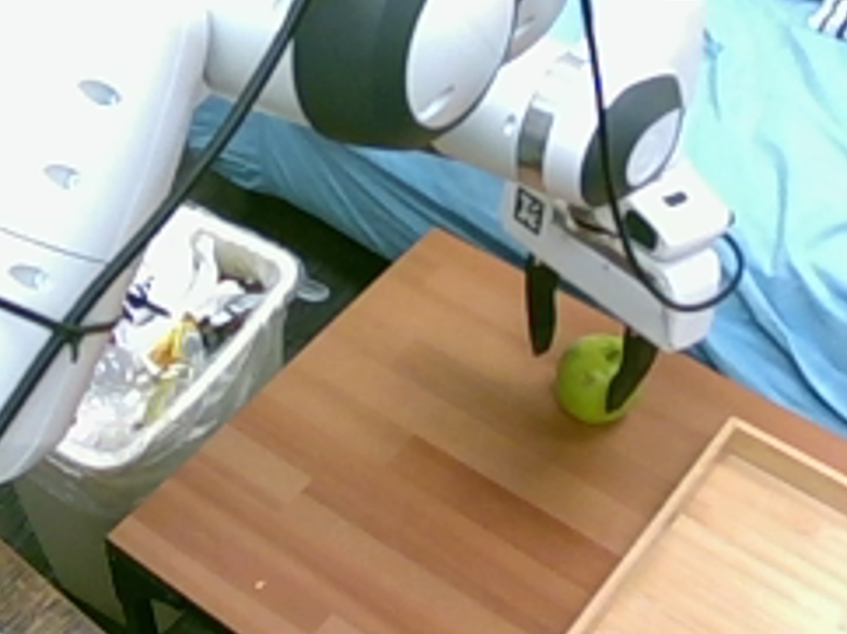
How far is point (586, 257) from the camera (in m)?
1.035
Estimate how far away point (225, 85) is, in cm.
54.3
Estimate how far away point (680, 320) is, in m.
0.967
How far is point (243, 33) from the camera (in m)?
0.508
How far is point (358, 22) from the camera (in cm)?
48.0
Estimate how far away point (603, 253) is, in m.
1.019
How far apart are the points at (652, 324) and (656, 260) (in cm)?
5.7
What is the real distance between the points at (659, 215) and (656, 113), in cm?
11.0
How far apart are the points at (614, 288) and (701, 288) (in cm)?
7.2
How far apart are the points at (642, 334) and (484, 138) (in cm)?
22.5
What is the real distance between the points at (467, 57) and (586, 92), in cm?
36.9
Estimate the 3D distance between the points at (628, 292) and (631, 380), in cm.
8.6
